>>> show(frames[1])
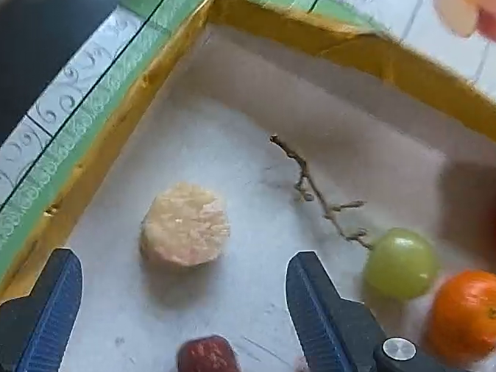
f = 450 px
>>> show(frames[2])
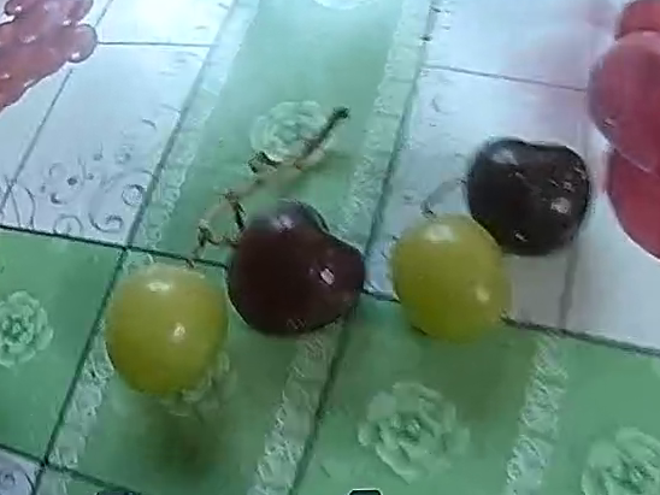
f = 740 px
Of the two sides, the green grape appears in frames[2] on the left.
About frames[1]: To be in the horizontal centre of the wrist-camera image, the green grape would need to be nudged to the left.
